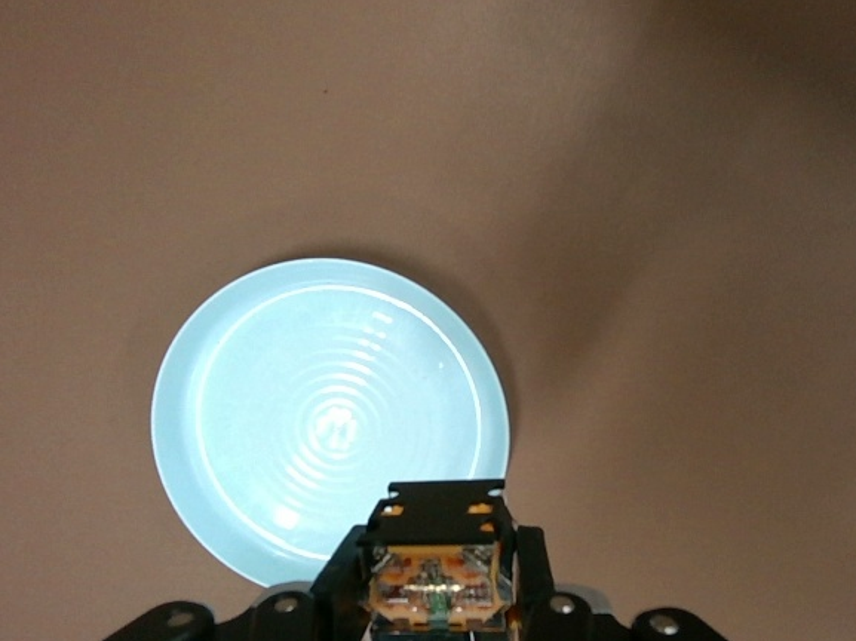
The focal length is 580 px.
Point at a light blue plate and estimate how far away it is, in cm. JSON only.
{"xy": [321, 383], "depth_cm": 30.6}
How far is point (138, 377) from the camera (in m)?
0.309
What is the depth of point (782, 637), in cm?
34.5
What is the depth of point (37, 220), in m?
0.294
